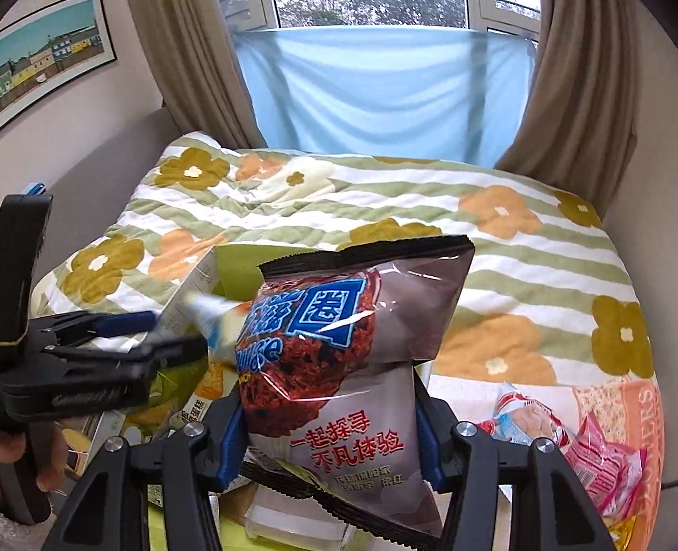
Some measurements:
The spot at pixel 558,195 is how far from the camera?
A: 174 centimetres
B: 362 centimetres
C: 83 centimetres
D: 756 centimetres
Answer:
C
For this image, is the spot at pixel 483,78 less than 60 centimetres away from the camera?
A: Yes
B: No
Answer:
B
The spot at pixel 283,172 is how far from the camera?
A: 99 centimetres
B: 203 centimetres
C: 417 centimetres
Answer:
A
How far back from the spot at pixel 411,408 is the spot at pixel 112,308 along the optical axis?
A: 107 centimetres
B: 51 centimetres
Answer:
B
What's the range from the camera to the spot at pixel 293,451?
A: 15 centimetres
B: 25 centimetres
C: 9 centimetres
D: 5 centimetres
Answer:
C
